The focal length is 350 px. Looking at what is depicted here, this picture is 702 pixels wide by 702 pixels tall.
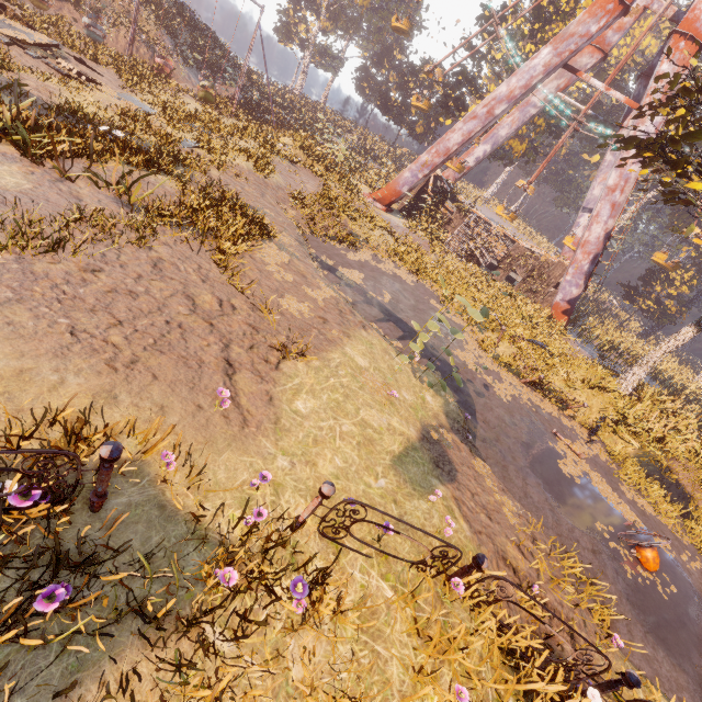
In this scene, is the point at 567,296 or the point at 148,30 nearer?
the point at 567,296

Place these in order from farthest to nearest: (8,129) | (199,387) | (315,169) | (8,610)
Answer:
(315,169) → (8,129) → (199,387) → (8,610)

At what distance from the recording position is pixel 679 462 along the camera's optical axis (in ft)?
42.3

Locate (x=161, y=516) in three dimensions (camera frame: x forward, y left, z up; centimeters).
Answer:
(352, 190, -166)

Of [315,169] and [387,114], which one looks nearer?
[315,169]

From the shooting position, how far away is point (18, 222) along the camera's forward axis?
550 cm

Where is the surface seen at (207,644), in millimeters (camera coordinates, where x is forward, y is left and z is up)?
(2709, 1105, -2265)

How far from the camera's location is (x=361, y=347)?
8.38 metres

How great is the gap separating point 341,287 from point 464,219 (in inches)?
742

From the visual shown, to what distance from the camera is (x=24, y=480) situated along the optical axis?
10.4ft

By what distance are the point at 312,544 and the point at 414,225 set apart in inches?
972

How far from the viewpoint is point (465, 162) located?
2750cm

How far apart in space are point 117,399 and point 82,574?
200 centimetres

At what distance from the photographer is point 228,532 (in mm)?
3488

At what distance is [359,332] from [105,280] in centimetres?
533

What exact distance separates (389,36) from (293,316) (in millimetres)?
69505

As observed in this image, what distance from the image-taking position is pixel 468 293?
19.6 meters

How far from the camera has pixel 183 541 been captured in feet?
11.4

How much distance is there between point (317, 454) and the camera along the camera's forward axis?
201 inches

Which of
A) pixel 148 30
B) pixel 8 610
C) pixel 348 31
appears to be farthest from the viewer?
pixel 348 31

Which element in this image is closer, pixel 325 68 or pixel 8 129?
pixel 8 129

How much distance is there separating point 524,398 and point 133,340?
1228 centimetres

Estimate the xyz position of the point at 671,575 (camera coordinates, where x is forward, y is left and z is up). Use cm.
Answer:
(867, -793, -554)
